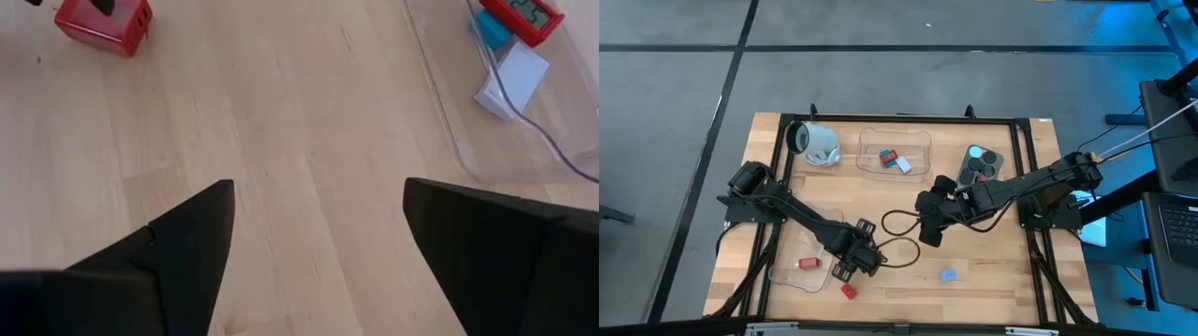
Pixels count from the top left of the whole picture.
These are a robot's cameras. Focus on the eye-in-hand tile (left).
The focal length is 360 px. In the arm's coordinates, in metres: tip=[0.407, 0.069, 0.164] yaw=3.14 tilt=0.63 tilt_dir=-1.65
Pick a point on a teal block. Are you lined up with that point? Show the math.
Teal block: pixel (489, 27)
Going straight down, the gripper lands at: (291, 219)
Offset right in the picture ≈ 0.176 m
Offset up in the picture ≈ 0.167 m
Picture right, in the arm's axes = (cos(yaw), sin(yaw)) = (cos(3.14), sin(3.14)) = (-1.000, 0.002)
Picture up, in the arm's axes = (-sin(yaw), cos(yaw)) = (-0.002, -1.000)
Move = offset right · picture right + offset up · picture up = 0.176 · (-1.000, 0.002) + 0.167 · (-0.002, -1.000) = (-0.176, -0.167) m
Target = tip + move = (0.407, 0.069) + (-0.176, -0.167) = (0.231, -0.098) m
Distance to move = √((-0.176)² + (-0.167)²) = 0.243 m
Lined up (within 0.02 m)? 0.243 ≥ 0.02, so no
